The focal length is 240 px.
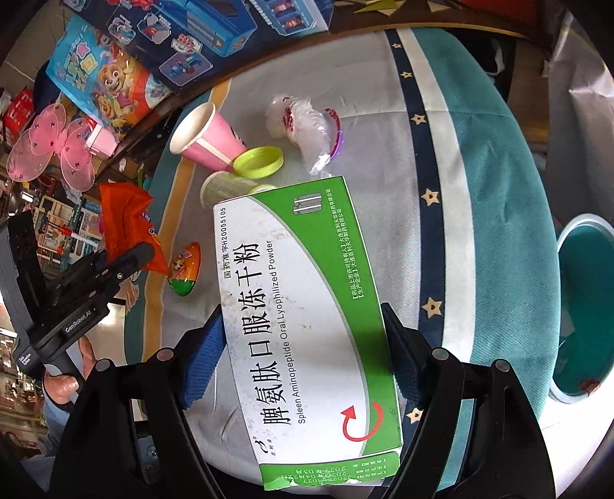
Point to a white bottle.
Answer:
(226, 188)

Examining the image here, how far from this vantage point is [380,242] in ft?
0.60

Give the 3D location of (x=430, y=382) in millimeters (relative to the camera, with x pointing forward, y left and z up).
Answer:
(61, -42, -45)

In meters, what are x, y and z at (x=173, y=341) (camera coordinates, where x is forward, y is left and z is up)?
(0.254, 0.169, -0.123)

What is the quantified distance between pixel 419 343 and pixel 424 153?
177mm

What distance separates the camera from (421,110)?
7.65 inches

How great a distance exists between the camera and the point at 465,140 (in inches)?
6.64

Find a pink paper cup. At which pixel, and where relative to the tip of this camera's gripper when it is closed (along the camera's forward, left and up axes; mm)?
(203, 140), offset (81, 105, 146)

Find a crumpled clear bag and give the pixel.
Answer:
[303,126]

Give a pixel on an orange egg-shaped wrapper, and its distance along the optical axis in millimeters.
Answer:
[185, 274], 253 millimeters

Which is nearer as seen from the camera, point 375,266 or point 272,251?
point 272,251

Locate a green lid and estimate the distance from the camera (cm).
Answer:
[259, 162], 25.8 cm

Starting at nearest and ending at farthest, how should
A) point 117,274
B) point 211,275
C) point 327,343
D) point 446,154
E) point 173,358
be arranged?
point 173,358, point 327,343, point 117,274, point 446,154, point 211,275

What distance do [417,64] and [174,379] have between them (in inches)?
14.77

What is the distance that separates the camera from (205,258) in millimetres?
263

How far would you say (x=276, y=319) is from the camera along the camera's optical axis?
96 mm

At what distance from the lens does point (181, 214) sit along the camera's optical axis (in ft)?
1.02

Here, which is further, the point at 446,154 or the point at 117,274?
the point at 446,154

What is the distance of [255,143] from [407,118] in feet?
0.62

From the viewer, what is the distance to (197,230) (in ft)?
0.93

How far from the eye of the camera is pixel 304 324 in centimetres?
9.4

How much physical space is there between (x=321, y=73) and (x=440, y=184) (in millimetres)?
241

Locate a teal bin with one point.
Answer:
(583, 310)
